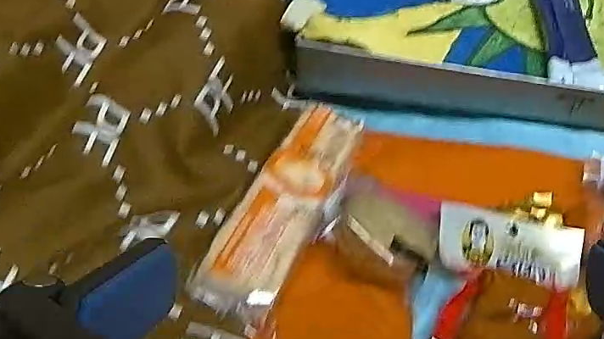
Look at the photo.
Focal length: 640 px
Prompt: Any idea how wide the orange wafer pack is?
Response: About 3.7 cm.

Prompt: Locate the grey tray and estimate the distance from the camera (centimeters).
Response: 553,99, 36.7 cm

